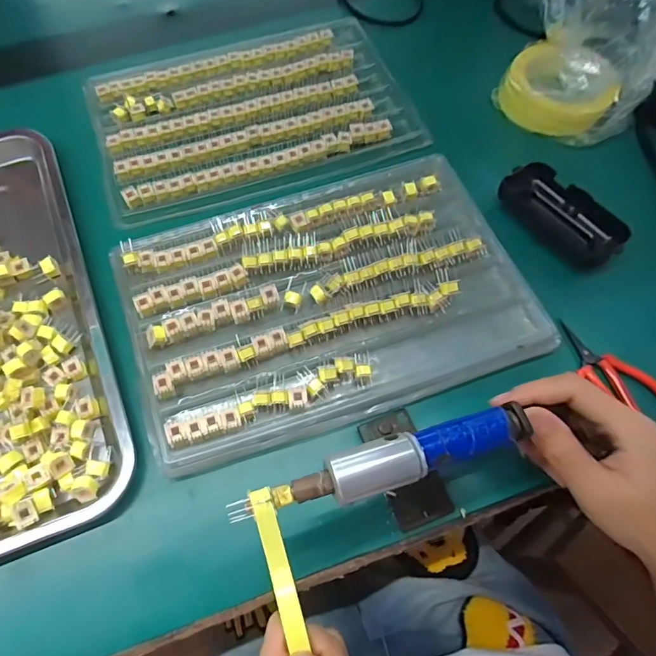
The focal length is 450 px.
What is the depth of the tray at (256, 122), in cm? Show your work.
Edges: (102, 154), (398, 84)
Real size ≈ 32.2 cm
Size in the image = √((398 - 102)² + (154 - 84)²) = 304 px
Distance from the camera = focal length · real size / size in the image = 450 · 32.2 / 304 = 47.7 cm
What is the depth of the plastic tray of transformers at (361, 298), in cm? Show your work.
Edges: (147, 421), (538, 298)
Real size ≈ 34.8 cm
Size in the image = √((538 - 147)² + (421 - 298)²) = 410 px
Distance from the camera = focal length · real size / size in the image = 450 · 34.8 / 410 = 38.2 cm
